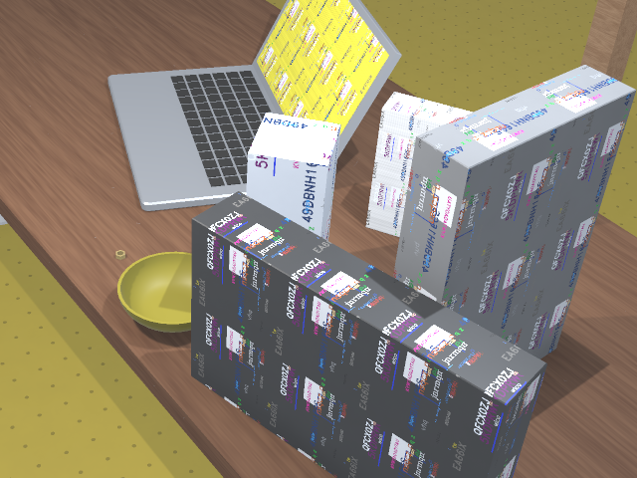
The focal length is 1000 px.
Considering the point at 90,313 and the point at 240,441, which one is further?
the point at 90,313

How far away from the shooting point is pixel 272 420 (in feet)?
2.867

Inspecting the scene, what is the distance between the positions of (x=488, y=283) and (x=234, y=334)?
0.711 ft

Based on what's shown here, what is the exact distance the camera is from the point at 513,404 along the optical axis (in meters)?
0.691

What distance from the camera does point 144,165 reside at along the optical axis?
117.6 cm

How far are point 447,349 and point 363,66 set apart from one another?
0.505 meters

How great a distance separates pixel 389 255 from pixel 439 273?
0.325 m

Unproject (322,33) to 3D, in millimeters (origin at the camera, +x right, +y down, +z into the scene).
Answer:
(6, -254, 1242)

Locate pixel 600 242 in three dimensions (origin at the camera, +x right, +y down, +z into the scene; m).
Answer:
(0.321, 0.004, 1.148)

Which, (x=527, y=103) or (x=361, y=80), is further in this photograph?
(x=361, y=80)

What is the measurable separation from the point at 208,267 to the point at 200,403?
144 millimetres

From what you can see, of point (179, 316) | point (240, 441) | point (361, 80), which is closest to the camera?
point (240, 441)

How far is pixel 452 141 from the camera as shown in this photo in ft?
2.410

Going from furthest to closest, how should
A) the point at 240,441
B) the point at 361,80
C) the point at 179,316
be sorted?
the point at 361,80 → the point at 179,316 → the point at 240,441

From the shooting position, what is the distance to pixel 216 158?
1200 millimetres

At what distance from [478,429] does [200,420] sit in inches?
11.10

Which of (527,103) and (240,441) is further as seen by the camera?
(240,441)

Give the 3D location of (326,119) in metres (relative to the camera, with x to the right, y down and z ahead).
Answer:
(0.010, -0.141, 1.182)

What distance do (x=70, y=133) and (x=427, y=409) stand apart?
2.248ft

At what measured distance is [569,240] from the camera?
34.93 inches

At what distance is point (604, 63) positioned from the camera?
9.245 ft

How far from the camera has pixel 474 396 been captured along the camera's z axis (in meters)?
0.697

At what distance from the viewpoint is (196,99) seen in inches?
51.40
